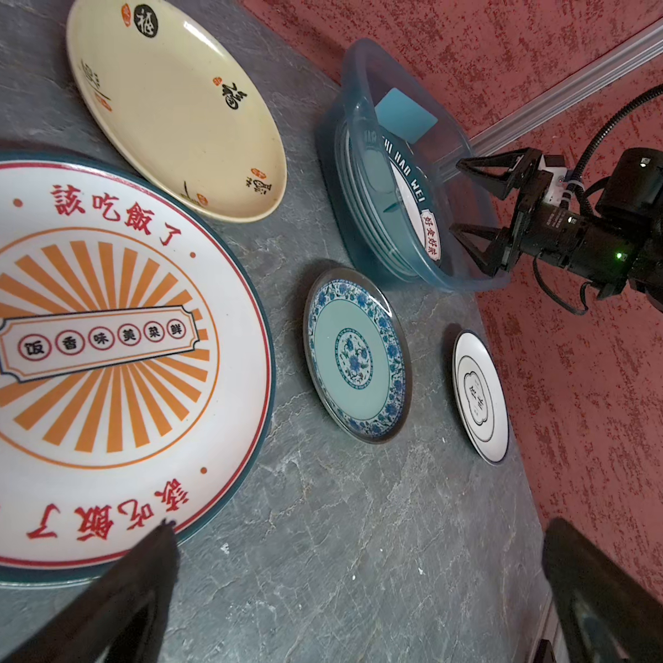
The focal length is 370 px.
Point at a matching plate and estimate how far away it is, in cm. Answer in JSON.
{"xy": [53, 346], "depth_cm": 16.9}
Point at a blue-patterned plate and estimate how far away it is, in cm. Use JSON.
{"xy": [352, 332], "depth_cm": 35.3}
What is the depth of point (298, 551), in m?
0.245
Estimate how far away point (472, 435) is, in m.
0.480
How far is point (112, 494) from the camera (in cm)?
16.9
